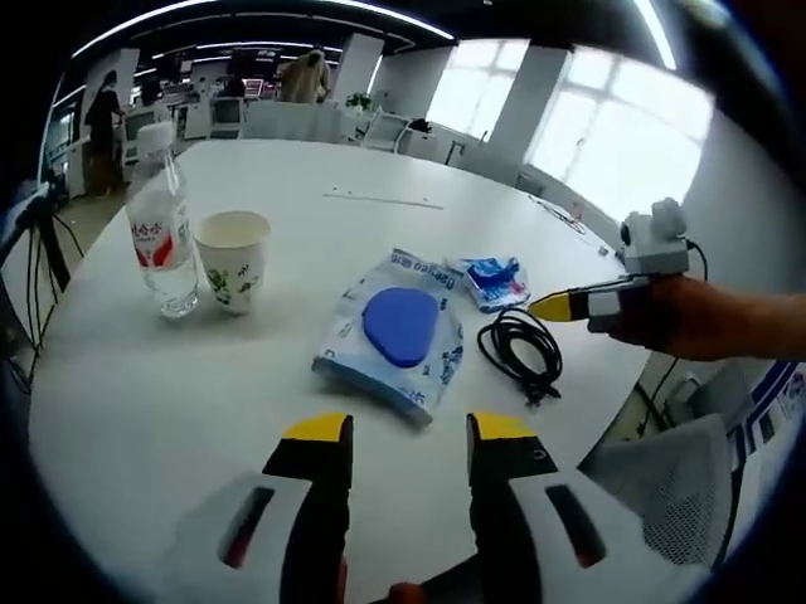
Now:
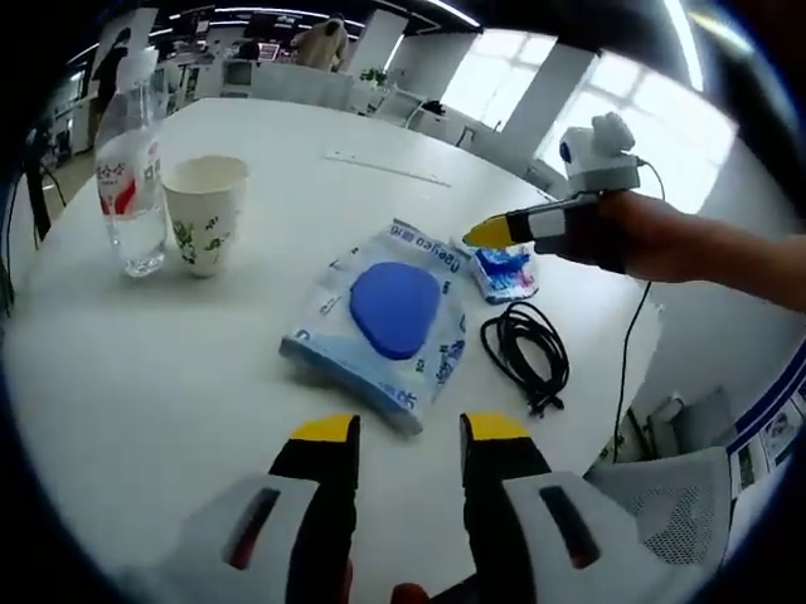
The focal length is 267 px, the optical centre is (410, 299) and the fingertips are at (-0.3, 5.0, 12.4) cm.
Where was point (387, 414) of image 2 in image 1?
[403, 410]
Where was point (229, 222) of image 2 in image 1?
[258, 268]
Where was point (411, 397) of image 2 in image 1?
[420, 395]
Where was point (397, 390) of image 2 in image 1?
[409, 391]
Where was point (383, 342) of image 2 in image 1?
[394, 354]
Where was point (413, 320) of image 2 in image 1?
[417, 334]
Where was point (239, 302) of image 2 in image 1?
[271, 333]
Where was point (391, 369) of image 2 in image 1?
[402, 375]
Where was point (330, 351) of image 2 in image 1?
[353, 364]
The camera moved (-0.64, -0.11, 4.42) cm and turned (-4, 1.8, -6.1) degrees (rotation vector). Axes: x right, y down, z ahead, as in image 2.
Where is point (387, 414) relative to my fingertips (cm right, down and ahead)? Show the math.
In image 1: (403, 410)
Lens distortion: small
Without the rotation = (403, 410) rotated by (4, -1.8, 6.1) degrees = (384, 387)
Disparity in y = 387 - 414 = -27 px
Pixels from centre = 387 - 299 = 88 px
Depth = (focal length * move down - pixels from centre * move ahead) / disparity = (267 * (-0.11) - 88 * 4.42) / (-27) = (-29.37 - 388.96) / (-27) = -418.33 / (-27) = 15.5 cm
Right of the camera ~ -1.5 cm
Down from the camera ~ 7.2 cm
From the fingertips = (right, down, depth) - fingertips = (-1.5, 7.2, 15.5) - (-0.3, 5.0, 12.4) = (-1.2, 2.2, 3.1) cm
Between the fingers? no
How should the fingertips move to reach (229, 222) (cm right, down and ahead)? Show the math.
In image 1: (258, 268)
Lens distortion: too large to triangulate
Depth by eye ~ 14.9 cm
Right of the camera ~ -12.7 cm
Down from the camera ~ -5.4 cm
From the fingertips = (right, down, depth) - fingertips = (-12.7, -5.4, 14.9) - (-0.3, 5.0, 12.4) = (-12.4, -10.4, 2.5) cm
Between the fingers? no
